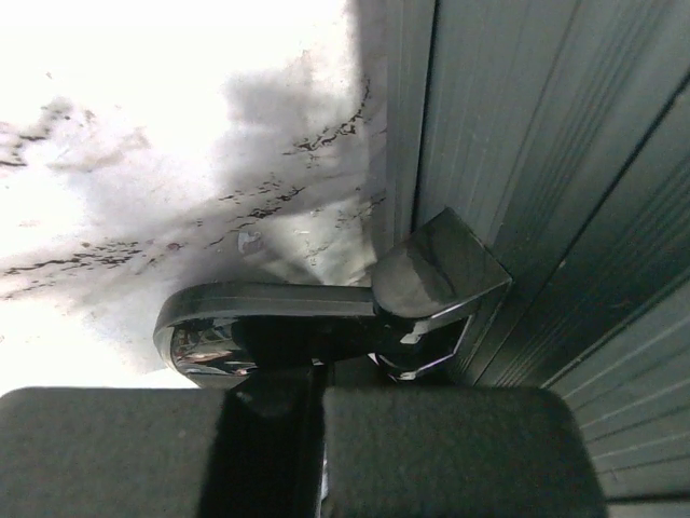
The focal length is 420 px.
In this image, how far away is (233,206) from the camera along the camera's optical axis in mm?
86

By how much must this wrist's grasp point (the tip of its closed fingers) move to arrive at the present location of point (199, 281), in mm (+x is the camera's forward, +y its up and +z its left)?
(-51, 15, 28)

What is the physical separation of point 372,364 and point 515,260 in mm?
40

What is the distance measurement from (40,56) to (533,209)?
0.223 feet

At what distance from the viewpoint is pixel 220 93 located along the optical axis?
67mm

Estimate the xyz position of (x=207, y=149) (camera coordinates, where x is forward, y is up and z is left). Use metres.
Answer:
(0.073, 0.020, 0.024)

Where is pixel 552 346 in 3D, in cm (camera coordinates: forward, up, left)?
(7.2, -1.4, -3.5)

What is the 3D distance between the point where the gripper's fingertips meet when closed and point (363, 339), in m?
0.06

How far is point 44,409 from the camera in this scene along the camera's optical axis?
33mm

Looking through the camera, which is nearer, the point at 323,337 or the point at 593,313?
the point at 593,313

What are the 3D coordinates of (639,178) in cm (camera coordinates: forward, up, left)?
(4.6, 0.9, -3.2)

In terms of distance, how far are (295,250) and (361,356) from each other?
3.2 cm

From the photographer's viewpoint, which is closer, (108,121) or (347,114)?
(108,121)

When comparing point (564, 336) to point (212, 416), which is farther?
point (564, 336)

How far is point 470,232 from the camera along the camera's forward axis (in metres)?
0.08

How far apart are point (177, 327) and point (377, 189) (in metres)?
0.06

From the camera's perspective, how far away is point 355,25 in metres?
0.07

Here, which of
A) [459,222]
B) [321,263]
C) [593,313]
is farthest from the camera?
[321,263]

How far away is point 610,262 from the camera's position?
54mm

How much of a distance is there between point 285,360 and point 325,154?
1.84 inches

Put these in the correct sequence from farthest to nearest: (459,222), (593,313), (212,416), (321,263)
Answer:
(321,263) → (459,222) → (593,313) → (212,416)

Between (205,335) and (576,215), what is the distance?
74 millimetres

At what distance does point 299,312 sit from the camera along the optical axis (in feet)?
0.28

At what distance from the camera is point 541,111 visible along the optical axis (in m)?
0.05

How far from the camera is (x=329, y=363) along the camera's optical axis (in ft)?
0.32

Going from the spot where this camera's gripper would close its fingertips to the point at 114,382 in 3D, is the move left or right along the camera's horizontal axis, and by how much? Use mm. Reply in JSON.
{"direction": "left", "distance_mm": 55}
